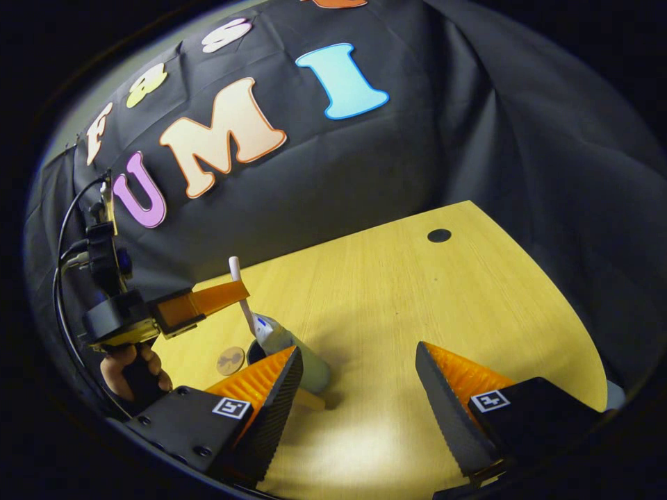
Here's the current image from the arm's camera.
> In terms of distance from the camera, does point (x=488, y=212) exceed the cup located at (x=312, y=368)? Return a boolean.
true
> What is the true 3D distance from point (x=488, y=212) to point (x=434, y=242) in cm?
Around 30.4 cm, point to point.
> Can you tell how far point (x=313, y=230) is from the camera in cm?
It's roughly 64.8 cm from the lens.
